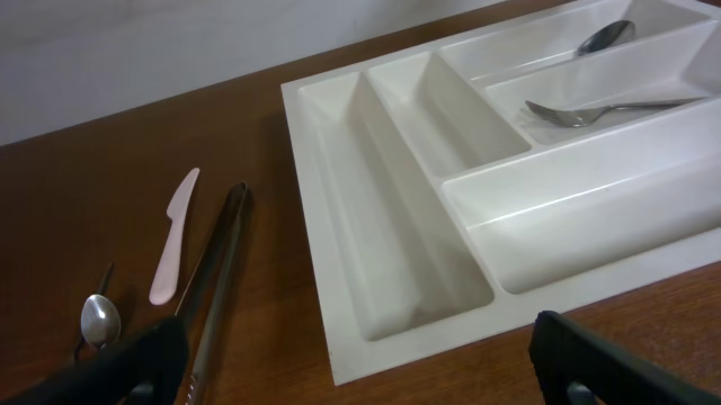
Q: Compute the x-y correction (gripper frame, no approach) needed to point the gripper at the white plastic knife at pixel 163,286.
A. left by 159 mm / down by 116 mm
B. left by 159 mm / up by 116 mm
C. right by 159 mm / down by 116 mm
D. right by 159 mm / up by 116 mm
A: A.
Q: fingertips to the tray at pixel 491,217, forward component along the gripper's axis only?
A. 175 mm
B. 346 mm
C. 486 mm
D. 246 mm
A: A.
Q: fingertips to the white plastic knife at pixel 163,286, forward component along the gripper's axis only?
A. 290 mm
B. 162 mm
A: B.
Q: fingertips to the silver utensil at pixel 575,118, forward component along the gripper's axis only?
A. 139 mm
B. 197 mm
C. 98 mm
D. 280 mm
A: D.
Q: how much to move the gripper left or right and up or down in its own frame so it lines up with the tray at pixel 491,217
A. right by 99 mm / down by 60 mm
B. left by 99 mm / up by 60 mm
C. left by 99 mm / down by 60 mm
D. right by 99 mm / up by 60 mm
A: A.
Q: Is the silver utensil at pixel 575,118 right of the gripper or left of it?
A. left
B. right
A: B.
